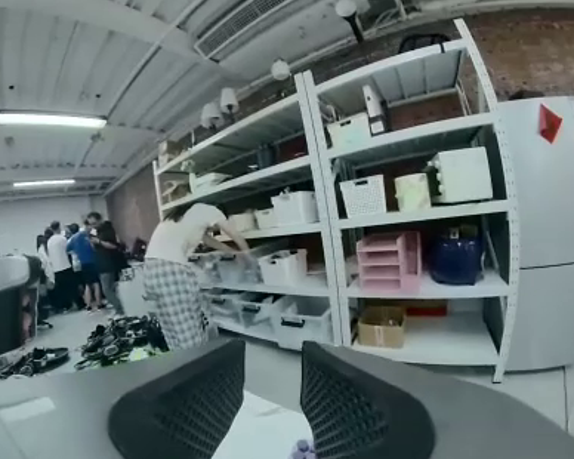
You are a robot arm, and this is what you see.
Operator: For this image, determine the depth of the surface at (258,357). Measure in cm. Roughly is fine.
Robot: I'd estimate 166 centimetres.
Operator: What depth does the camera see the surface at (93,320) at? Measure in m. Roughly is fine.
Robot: It's 2.67 metres away.
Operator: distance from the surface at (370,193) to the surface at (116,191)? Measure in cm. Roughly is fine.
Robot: Roughly 609 centimetres.
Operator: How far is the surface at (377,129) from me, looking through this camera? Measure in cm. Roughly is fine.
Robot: Approximately 115 centimetres.
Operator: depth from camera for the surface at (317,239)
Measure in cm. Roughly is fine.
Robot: Approximately 200 centimetres.
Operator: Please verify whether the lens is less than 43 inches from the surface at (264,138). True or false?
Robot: False.
